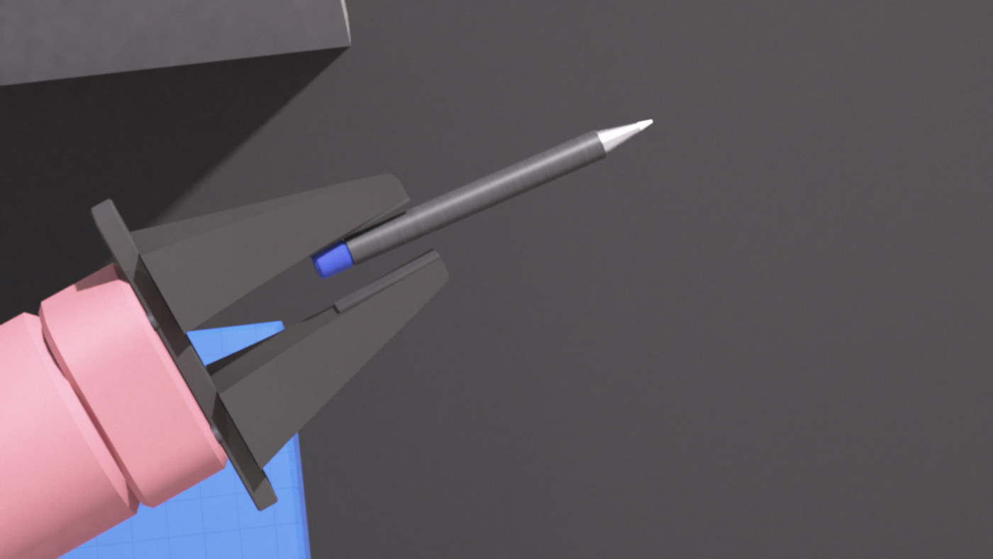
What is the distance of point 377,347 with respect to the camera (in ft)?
2.21

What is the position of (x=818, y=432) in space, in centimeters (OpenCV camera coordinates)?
(19.9, 9.4, 159.5)

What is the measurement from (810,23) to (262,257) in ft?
3.39

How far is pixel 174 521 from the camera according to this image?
2.752 feet

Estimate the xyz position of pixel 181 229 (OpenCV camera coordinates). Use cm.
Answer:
(-8.1, -1.3, 66.0)

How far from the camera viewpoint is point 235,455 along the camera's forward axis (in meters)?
0.67

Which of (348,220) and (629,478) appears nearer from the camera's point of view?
(348,220)

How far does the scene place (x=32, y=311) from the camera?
1.61 meters

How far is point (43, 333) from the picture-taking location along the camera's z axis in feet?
2.12

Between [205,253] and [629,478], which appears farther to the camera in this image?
[629,478]

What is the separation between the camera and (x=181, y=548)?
2.746 feet

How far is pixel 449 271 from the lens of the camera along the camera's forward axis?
5.301 feet

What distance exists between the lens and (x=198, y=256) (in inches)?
25.60

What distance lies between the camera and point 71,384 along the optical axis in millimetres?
639

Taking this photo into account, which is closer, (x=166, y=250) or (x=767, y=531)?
(x=166, y=250)

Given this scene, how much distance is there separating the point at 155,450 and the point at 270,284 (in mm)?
972

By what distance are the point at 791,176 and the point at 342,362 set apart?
98.6 centimetres

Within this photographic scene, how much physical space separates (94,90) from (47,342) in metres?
1.02

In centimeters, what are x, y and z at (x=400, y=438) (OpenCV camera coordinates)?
(-5.9, 9.8, 159.6)

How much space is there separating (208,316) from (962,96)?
3.466 ft
